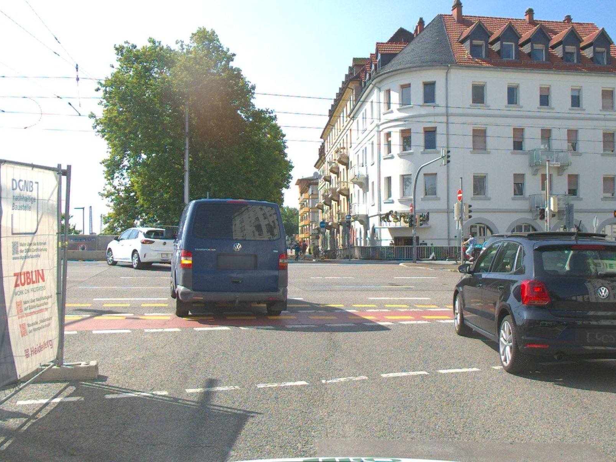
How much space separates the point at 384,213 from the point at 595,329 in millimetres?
44644

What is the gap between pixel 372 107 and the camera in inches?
2166

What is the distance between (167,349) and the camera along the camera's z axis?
24.9 feet

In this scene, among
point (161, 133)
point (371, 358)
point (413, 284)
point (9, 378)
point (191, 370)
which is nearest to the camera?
point (9, 378)

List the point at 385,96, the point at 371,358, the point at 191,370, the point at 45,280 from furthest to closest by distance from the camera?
the point at 385,96
the point at 371,358
the point at 191,370
the point at 45,280

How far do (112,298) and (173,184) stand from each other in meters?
31.9

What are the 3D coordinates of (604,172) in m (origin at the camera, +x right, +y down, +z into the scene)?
(23.96, -4.48, 49.84)

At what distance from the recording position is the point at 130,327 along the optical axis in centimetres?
931

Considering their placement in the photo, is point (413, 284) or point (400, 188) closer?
point (413, 284)

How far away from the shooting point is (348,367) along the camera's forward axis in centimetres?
690

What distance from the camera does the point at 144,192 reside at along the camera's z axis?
44.8m

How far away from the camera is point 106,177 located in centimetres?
4978

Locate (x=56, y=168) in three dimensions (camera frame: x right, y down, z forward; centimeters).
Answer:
(-239, -57, 596)

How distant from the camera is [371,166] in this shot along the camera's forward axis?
179ft

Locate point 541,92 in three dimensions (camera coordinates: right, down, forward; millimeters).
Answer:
(18637, -10559, 49275)

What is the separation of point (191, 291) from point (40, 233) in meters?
4.10

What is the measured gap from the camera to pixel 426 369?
6.88 m

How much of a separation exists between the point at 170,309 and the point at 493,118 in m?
41.5

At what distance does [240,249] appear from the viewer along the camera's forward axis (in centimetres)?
983

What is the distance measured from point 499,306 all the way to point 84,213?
1925 inches

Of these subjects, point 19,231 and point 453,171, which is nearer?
point 19,231

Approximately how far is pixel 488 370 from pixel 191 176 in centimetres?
4075

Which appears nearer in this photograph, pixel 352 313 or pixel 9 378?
pixel 9 378
